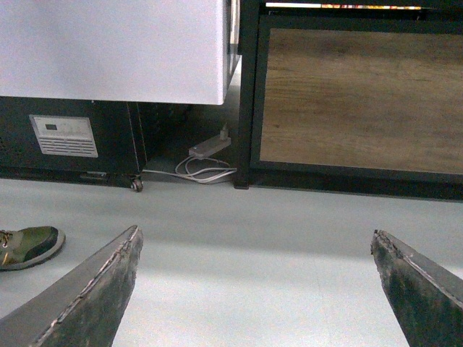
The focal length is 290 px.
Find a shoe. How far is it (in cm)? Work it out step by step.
Position in the image: (29, 245)
Edges: (30, 227), (34, 265)
Apparent size = √((34 − 30)² + (265 − 227)²) = 38 px
Real size ≈ 10.1 cm
Distance = focal length × real size ÷ apparent size = 290 × 10.1 ÷ 38 = 77.1 cm
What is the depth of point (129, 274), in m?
0.089
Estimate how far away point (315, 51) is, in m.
0.764
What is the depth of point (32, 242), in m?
0.742
